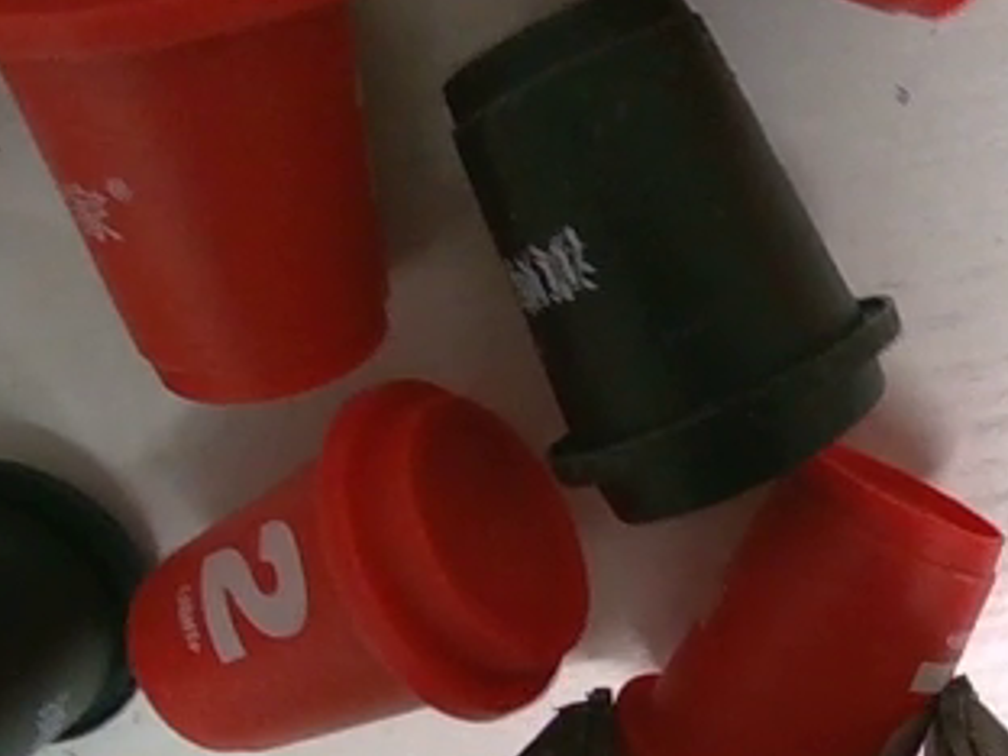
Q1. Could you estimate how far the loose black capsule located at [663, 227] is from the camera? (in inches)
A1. around 4.2in

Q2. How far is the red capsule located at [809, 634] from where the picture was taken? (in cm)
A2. around 12.7cm

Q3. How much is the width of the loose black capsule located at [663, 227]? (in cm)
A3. around 2.7cm

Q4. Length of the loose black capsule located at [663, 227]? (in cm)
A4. around 4.3cm

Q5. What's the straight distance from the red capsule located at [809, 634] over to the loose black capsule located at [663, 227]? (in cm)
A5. around 4.4cm

